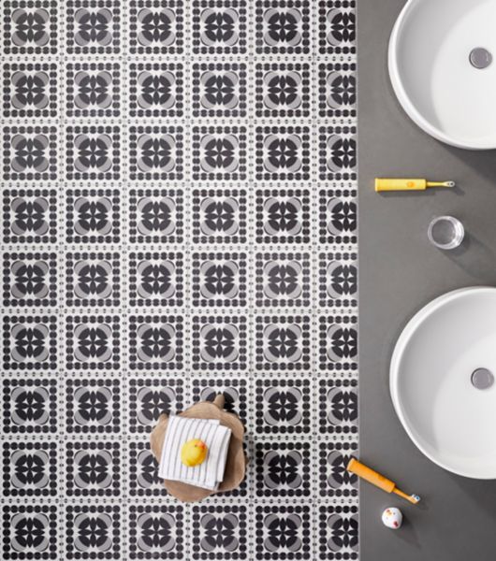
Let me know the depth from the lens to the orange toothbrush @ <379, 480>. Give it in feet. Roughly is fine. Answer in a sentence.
From where the picture was taken, the orange toothbrush @ <379, 480> is about 6 feet away.

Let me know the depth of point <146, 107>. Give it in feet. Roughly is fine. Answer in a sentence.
From where the picture was taken, point <146, 107> is about 7 feet away.

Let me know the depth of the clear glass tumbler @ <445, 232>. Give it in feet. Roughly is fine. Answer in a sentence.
From where the picture was taken, the clear glass tumbler @ <445, 232> is about 6 feet away.

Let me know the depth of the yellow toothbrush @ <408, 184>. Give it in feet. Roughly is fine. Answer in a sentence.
From where the picture was taken, the yellow toothbrush @ <408, 184> is about 6 feet away.

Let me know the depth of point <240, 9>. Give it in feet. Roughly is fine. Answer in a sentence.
From where the picture was taken, point <240, 9> is about 7 feet away.

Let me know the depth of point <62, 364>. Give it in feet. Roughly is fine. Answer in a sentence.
From where the picture was taken, point <62, 364> is about 7 feet away.

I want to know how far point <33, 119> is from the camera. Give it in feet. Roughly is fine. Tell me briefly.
Point <33, 119> is at a depth of 7 feet.

